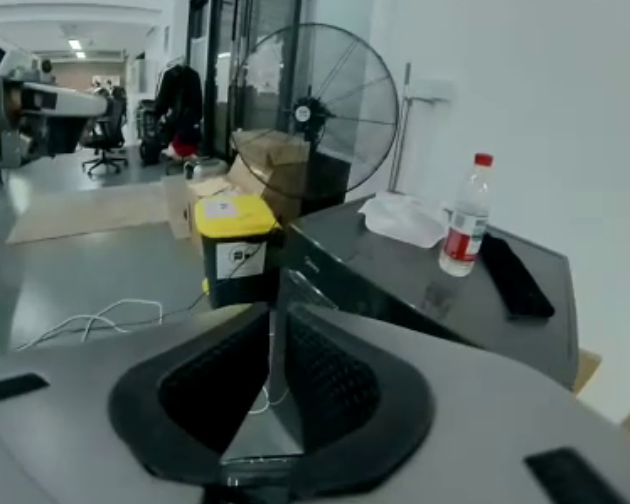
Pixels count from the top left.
Need the farther of the spot at 344,277 and the spot at 467,117 from the camera.
The spot at 467,117
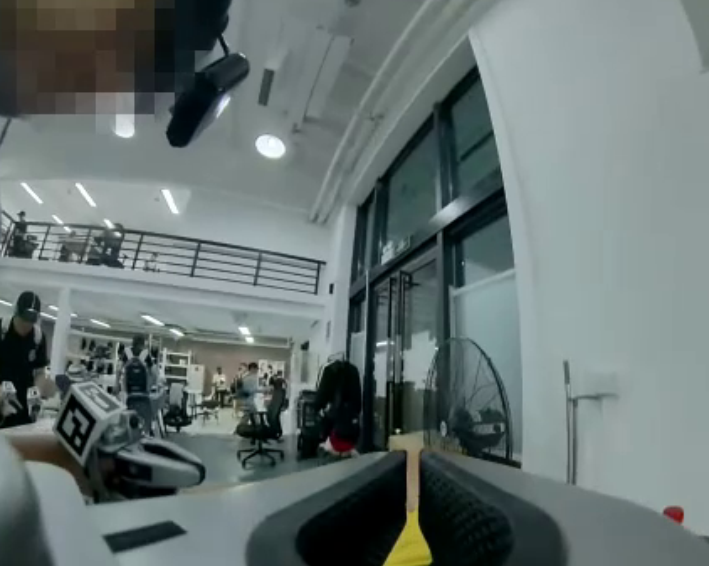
Need the farther of the spot at 437,403 and the spot at 261,308 from the camera.
The spot at 261,308
